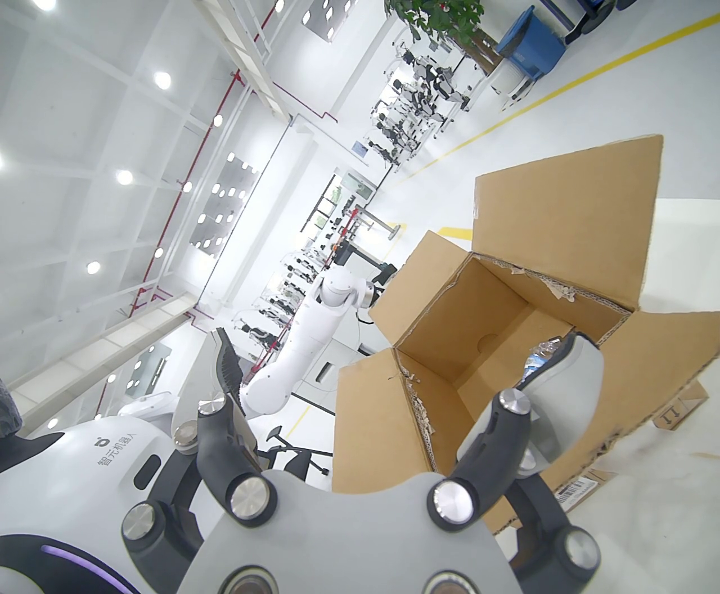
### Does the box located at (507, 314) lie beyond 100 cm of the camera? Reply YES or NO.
NO

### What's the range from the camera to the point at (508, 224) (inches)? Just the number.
13.8

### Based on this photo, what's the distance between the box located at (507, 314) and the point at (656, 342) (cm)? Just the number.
35.4

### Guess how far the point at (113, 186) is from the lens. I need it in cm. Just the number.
354.2

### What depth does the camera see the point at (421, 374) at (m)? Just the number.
0.486

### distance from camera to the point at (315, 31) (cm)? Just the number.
437.4

